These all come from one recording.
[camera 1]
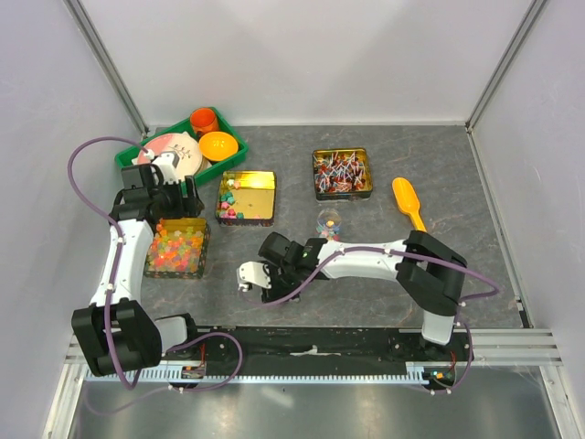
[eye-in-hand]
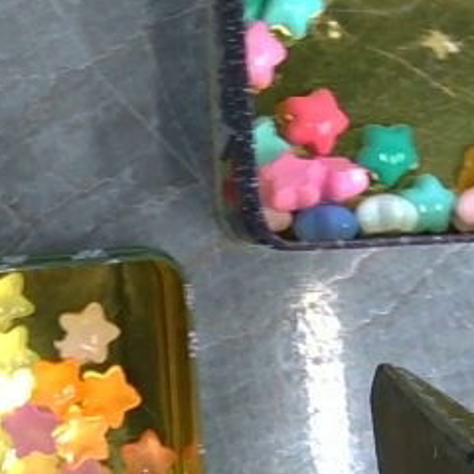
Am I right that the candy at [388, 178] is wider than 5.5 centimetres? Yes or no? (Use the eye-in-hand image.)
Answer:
No
